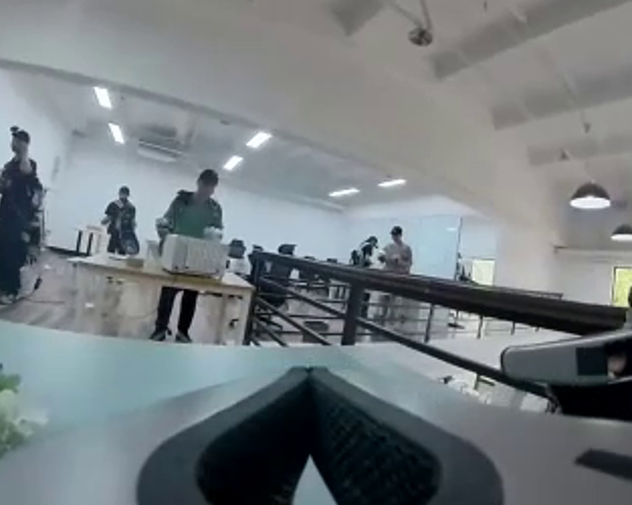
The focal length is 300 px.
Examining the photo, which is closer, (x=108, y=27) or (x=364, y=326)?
(x=364, y=326)

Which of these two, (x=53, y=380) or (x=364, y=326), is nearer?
(x=53, y=380)

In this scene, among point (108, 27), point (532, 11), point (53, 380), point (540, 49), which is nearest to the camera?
point (53, 380)

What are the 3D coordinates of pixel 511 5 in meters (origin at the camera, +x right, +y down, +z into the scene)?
(1.999, -2.411, 2.175)

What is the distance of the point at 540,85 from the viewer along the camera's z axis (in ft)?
10.16

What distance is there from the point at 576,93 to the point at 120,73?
519.4 centimetres

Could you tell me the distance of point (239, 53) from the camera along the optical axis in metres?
2.38

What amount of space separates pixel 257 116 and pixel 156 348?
7.792 ft

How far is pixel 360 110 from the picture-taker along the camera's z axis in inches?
120.67

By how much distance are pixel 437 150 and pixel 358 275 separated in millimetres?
3027

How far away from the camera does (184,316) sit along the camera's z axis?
269.9 cm

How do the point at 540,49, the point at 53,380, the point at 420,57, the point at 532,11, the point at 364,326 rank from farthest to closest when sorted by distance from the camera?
the point at 420,57, the point at 540,49, the point at 532,11, the point at 364,326, the point at 53,380

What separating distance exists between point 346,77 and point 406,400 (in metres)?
3.18

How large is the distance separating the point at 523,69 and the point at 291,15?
2.85 meters

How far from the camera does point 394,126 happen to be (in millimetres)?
3325

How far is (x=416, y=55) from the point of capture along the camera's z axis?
3201 millimetres

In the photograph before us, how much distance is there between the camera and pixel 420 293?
1.05 meters

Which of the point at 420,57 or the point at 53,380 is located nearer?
the point at 53,380

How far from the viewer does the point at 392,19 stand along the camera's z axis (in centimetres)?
259.7

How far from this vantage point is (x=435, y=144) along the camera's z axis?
144.04 inches

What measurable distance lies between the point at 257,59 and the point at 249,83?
274mm

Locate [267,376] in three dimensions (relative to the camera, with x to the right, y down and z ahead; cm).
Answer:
(-10.8, 28.3, 66.7)

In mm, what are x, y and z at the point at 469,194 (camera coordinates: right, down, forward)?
(2203, -794, 4066)
